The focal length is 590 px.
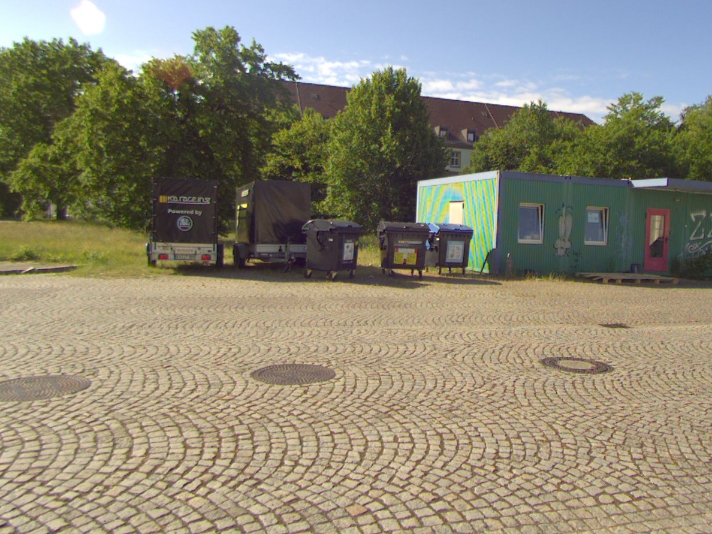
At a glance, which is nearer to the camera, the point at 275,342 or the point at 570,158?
the point at 275,342

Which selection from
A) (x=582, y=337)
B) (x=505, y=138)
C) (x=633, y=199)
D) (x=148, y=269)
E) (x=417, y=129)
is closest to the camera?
(x=582, y=337)

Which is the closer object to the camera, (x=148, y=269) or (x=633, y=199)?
(x=148, y=269)

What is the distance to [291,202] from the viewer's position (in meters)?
16.4

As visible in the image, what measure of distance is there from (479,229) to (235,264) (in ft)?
24.1

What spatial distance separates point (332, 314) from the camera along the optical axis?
9.77 metres

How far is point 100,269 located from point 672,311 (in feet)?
43.6

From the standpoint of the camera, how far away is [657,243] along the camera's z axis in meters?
20.4

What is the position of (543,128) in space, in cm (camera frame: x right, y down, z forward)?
(2115, -1496, 6478)

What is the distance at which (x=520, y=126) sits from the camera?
63.9 m

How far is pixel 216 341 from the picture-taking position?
24.4 feet

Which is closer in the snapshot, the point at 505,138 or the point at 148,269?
the point at 148,269

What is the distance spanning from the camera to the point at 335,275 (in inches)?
595

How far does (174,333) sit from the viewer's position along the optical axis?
8.15m

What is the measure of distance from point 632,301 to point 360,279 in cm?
626

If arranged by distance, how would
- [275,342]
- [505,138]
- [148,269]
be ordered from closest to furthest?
[275,342] → [148,269] → [505,138]

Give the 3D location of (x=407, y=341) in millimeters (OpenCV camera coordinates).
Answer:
(676, 921, 7661)

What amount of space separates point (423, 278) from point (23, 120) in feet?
166

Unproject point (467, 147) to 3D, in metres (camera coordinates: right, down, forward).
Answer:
(15.04, -15.48, 78.26)

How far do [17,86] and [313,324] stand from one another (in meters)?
56.6

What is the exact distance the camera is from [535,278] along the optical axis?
16189 millimetres

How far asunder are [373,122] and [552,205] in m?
25.7

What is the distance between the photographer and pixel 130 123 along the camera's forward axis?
31.2m
